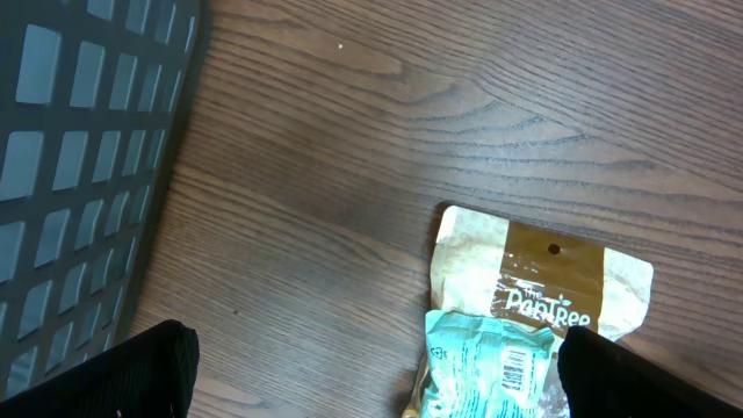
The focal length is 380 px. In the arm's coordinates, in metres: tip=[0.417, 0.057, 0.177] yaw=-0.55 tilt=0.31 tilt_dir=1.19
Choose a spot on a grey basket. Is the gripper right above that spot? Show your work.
Grey basket: at (96, 65)
Going straight down, the gripper lands at: (385, 218)
Offset right in the image ≈ -0.114 m
Offset up in the image ≈ 0.081 m
Image right, in the arm's axes = (cos(yaw), sin(yaw)) = (cos(-0.55), sin(-0.55)) = (0.853, -0.523)
Image up, in the arm's axes = (-sin(yaw), cos(yaw)) = (0.523, 0.853)
Move = offset right × image right + offset up × image up = -0.114 × (0.853, -0.523) + 0.081 × (0.523, 0.853) = (-0.055, 0.129) m
Target = tip + move = (0.417, 0.057) + (-0.055, 0.129) = (0.362, 0.186) m
Distance to move = √((-0.055)² + 0.129²) = 0.140 m
Lined up (within 0.02 m)? 0.140 ≥ 0.02, so no
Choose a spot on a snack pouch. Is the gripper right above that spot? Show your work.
Snack pouch: at (517, 273)
Going straight down, the gripper lands at: (385, 218)
Offset right in the image ≈ 0.086 m
Offset up in the image ≈ -0.028 m
Image right, in the arm's axes = (cos(yaw), sin(yaw)) = (cos(-0.55), sin(-0.55)) = (0.853, -0.523)
Image up, in the arm's axes = (-sin(yaw), cos(yaw)) = (0.523, 0.853)
Move = offset right × image right + offset up × image up = 0.086 × (0.853, -0.523) + (-0.028) × (0.523, 0.853) = (0.059, -0.069) m
Target = tip + move = (0.417, 0.057) + (0.059, -0.069) = (0.476, -0.012) m
Distance to move = √(0.059² + (-0.069)²) = 0.091 m
Lined up (within 0.02 m)? 0.091 ≥ 0.02, so no
